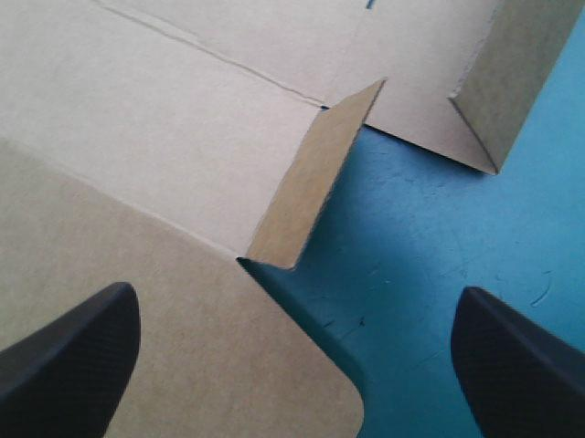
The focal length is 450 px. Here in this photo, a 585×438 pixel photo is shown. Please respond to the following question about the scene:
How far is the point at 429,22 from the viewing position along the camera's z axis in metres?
0.258

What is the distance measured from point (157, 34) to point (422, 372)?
0.252m

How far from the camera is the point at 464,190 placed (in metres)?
0.248

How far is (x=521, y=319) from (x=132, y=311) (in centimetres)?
9.3

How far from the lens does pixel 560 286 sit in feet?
0.778

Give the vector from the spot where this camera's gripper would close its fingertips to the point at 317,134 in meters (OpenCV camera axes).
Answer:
(0.012, -0.066, 0.116)

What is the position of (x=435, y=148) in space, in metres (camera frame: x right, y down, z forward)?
(0.080, -0.028, 0.251)

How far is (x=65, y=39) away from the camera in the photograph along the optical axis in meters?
0.292

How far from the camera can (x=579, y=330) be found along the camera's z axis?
0.235 m

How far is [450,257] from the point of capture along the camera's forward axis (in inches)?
9.70

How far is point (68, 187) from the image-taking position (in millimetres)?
277

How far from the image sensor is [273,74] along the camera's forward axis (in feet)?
0.884

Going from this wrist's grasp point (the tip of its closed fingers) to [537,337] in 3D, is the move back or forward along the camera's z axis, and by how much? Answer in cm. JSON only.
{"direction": "back", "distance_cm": 3.0}

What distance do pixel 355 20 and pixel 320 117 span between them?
62 millimetres

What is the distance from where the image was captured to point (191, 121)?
0.900ft

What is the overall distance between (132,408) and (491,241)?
0.720 ft

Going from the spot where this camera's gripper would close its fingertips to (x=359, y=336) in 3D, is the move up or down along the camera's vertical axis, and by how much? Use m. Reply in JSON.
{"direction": "down", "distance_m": 0.045}

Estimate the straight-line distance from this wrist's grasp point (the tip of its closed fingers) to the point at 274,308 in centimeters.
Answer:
13.2

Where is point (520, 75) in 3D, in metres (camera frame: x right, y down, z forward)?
(0.099, -0.053, 0.197)

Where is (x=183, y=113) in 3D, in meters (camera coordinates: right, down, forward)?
(-0.066, -0.051, 0.276)

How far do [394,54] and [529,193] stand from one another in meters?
0.107

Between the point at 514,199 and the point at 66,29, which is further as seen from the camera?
the point at 66,29

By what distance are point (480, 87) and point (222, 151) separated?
151mm

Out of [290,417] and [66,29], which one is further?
[66,29]
